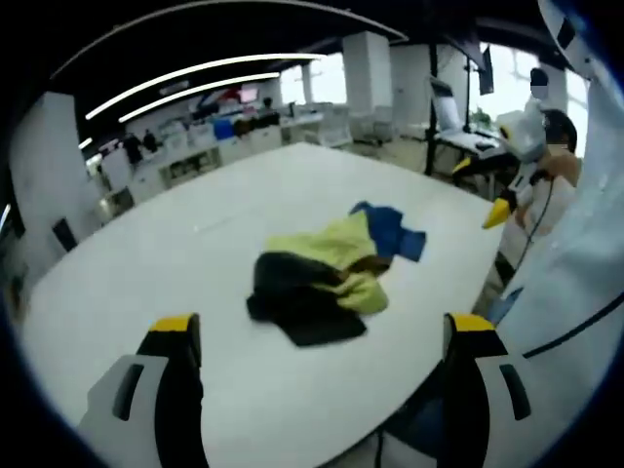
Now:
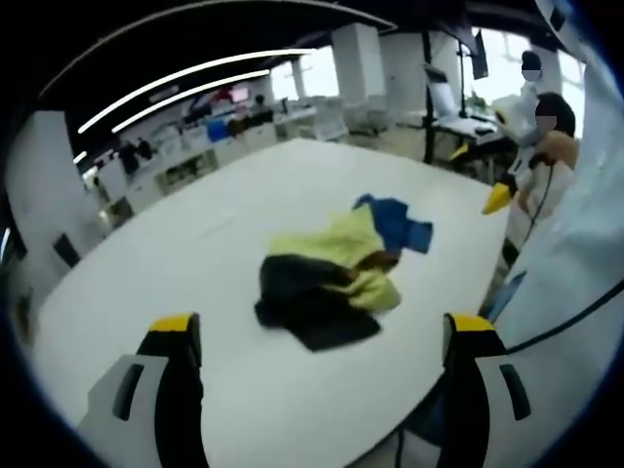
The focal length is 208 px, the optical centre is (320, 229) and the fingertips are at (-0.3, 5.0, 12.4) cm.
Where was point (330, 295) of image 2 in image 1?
[320, 294]
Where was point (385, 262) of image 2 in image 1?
[376, 267]
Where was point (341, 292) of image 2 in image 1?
[331, 292]
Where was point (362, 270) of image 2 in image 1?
[352, 272]
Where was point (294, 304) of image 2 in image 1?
[285, 301]
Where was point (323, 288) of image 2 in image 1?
[313, 287]
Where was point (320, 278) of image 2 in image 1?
[312, 277]
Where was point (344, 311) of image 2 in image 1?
[332, 310]
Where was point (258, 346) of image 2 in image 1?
[250, 340]
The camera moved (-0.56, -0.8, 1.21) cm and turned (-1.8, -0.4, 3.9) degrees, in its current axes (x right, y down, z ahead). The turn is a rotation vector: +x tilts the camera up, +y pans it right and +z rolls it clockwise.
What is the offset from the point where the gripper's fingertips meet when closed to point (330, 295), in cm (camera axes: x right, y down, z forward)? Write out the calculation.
Match in image 1: (320, 294)
Lens distortion: small
Corrected for the turn = (320, 294) rotated by (1.8, 0.4, -3.9) degrees = (326, 287)
Disparity in y = 287 - 295 = -8 px, too small to triangulate
Estimated depth ≈ 27.7 cm
Right of the camera ≈ 1.3 cm
Down from the camera ≈ 9.2 cm
From the fingertips = (right, down, depth) - fingertips = (1.3, 9.2, 27.7) - (-0.3, 5.0, 12.4) = (1.6, 4.2, 15.3) cm
Between the fingers? no
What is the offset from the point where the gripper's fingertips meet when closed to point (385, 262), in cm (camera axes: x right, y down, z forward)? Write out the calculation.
Match in image 1: (376, 267)
Lens distortion: small
Corrected for the turn = (376, 267) rotated by (1.8, 0.4, -3.9) degrees = (380, 256)
Disparity in y = 256 - 262 = -6 px, too small to triangulate
Estimated depth ≈ 33.6 cm
Right of the camera ≈ 11.0 cm
Down from the camera ≈ 5.7 cm
From the fingertips = (right, down, depth) - fingertips = (11.0, 5.7, 33.6) - (-0.3, 5.0, 12.4) = (11.3, 0.7, 21.2) cm
Between the fingers? no
